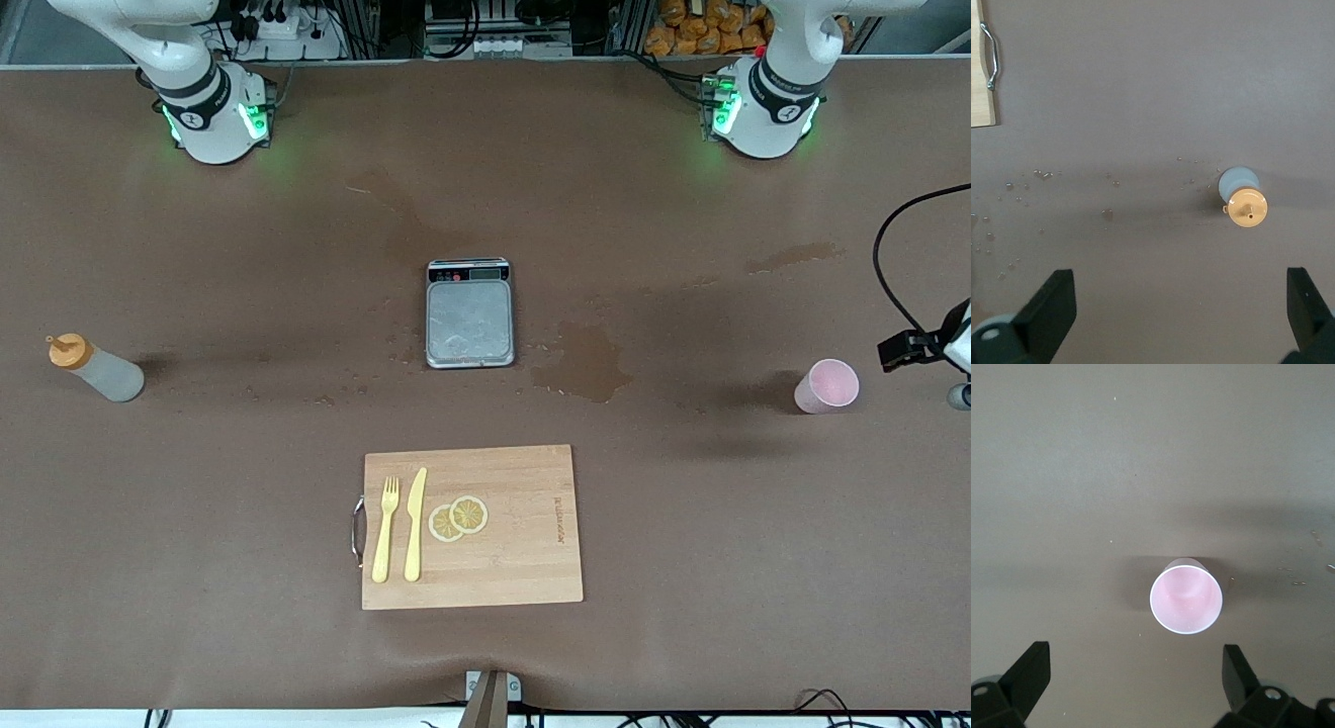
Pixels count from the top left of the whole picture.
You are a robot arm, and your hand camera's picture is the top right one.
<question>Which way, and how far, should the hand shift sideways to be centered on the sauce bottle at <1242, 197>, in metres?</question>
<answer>0.062 right</answer>
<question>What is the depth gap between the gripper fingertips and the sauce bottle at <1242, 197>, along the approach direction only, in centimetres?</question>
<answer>31.0</answer>
